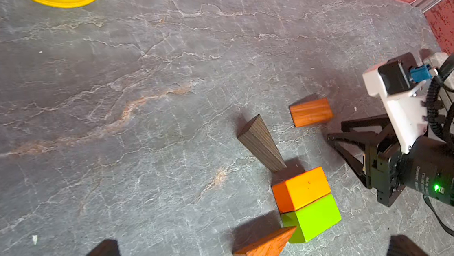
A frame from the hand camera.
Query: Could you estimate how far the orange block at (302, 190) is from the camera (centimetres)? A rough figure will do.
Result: roughly 30cm
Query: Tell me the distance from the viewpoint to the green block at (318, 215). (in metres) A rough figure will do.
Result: roughly 0.30m
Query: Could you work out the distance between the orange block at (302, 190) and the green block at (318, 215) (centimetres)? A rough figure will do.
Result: roughly 3cm
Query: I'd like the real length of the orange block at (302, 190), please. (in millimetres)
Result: roughly 65mm
